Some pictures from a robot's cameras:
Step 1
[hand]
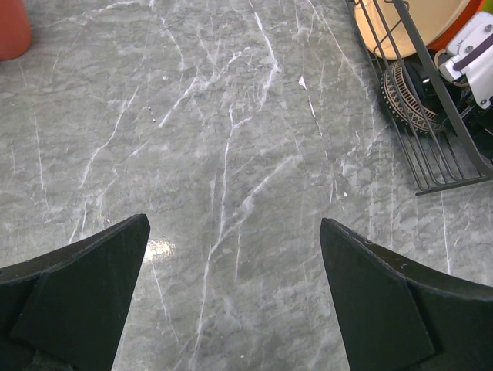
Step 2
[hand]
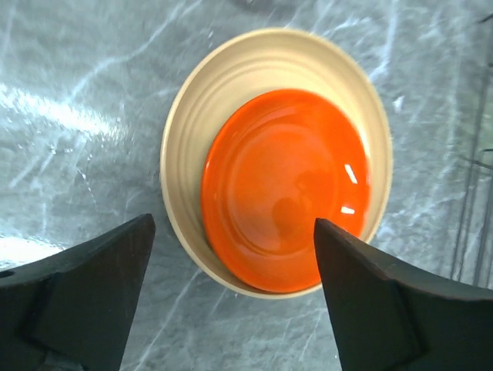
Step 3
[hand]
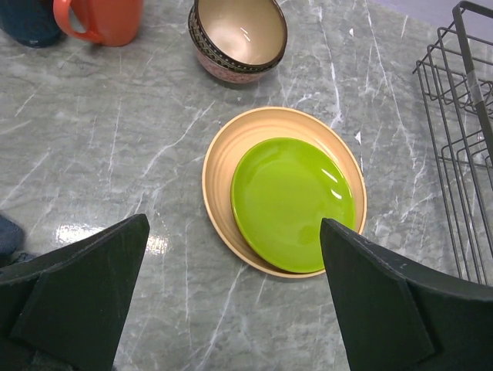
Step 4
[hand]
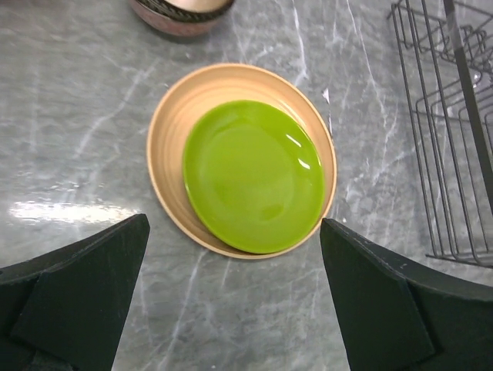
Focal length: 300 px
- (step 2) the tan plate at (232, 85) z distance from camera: 21.9 cm
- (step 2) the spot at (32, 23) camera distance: 17.6 cm
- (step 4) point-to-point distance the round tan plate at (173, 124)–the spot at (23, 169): 13.2 cm
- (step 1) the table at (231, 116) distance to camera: 36.2 cm
